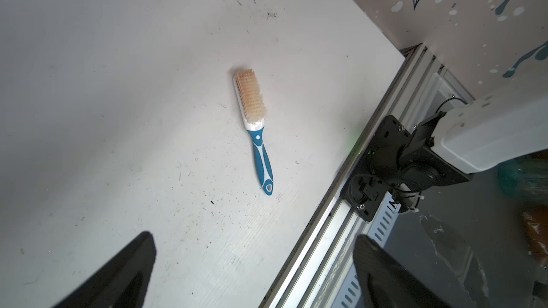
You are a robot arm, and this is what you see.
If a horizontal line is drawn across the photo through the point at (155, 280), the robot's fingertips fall above it.
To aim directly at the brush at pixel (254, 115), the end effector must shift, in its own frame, down.
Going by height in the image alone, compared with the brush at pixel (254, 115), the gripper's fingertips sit lower.
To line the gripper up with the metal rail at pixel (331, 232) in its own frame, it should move 0.131 metres to the right and 0.225 metres down.
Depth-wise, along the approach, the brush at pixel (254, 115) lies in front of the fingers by 0.227 metres.
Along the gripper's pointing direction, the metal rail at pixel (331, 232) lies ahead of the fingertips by 0.175 metres.
